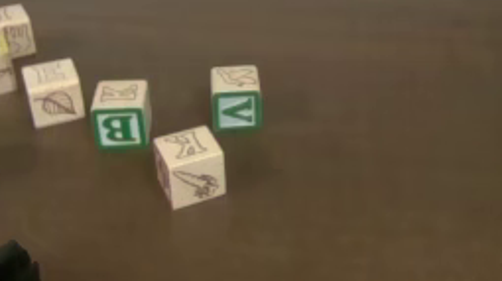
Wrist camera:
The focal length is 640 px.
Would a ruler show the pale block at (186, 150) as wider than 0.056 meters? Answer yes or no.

No.

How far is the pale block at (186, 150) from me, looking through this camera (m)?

0.343

